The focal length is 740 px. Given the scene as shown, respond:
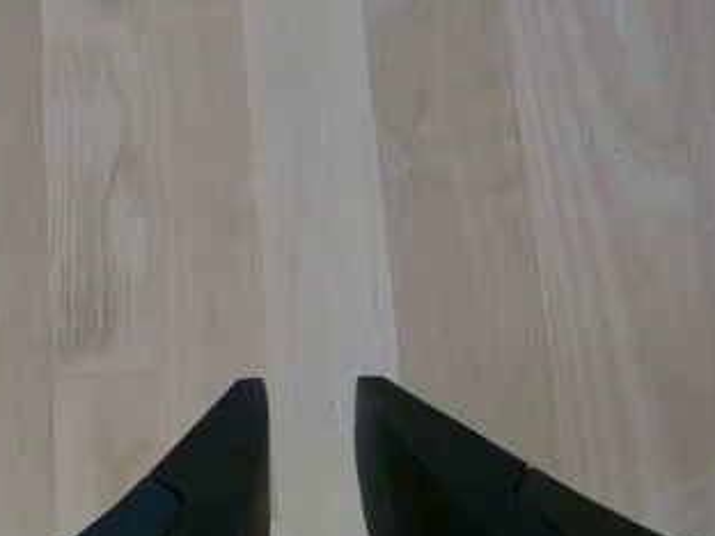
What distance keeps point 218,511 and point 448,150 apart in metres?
0.209

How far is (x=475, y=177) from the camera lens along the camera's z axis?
25.6cm

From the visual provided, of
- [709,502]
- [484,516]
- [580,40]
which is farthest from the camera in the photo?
[580,40]

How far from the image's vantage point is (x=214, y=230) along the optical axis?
0.905ft

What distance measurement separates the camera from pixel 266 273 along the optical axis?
26.9cm

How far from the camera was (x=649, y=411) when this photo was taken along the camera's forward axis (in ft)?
0.772

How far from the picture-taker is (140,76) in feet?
0.963

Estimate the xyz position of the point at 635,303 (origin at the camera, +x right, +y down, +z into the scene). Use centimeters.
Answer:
(8.2, 1.1, 24.0)

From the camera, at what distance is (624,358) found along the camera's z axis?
0.239m

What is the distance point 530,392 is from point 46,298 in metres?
0.188

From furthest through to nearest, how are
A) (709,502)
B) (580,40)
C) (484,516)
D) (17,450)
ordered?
(17,450)
(580,40)
(709,502)
(484,516)

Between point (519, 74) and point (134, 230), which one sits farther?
point (134, 230)

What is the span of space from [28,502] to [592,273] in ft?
0.737

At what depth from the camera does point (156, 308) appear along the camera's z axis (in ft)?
0.910

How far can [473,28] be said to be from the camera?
0.264 meters

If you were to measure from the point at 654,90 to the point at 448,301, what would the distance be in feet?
0.298

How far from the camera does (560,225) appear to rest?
0.815ft

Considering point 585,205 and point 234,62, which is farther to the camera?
point 234,62

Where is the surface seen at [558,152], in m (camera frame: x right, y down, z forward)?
(0.063, -0.037, 0.252)

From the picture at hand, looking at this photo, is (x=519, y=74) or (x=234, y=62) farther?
(x=234, y=62)

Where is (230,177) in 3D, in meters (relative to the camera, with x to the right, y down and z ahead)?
(-0.048, -0.034, 0.277)

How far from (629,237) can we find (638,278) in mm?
13
